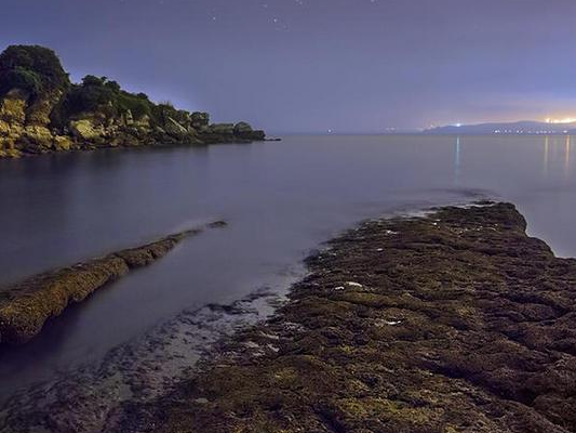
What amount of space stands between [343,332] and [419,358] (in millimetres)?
1256

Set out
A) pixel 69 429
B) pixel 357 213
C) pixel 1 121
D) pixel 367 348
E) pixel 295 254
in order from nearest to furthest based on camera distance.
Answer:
pixel 69 429 < pixel 367 348 < pixel 295 254 < pixel 357 213 < pixel 1 121

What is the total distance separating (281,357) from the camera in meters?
5.98

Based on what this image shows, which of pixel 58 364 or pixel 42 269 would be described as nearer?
pixel 58 364

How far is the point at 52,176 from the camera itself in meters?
29.6

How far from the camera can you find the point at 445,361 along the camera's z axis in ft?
18.4

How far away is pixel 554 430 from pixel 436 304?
3.26m

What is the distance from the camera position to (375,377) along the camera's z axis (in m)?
5.29

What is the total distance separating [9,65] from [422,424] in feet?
206

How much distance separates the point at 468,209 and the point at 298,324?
42.3ft

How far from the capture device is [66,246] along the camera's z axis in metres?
12.8

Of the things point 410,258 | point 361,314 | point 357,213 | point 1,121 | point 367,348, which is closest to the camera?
point 367,348

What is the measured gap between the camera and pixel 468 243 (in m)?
11.8

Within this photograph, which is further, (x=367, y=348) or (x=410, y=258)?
(x=410, y=258)

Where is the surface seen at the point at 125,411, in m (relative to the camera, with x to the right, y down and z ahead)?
(-1.89, 2.28, 5.05)

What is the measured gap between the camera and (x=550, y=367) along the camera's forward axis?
206 inches

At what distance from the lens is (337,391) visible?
501cm

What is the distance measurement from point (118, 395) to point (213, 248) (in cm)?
766

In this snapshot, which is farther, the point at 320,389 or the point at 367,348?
the point at 367,348

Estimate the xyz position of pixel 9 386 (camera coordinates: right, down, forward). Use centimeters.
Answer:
(-369, 226, 569)

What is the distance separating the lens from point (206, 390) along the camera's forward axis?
534 centimetres

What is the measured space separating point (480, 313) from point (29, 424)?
6437 mm

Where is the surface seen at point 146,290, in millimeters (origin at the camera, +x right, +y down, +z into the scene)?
(-3062, 1601, 9337)
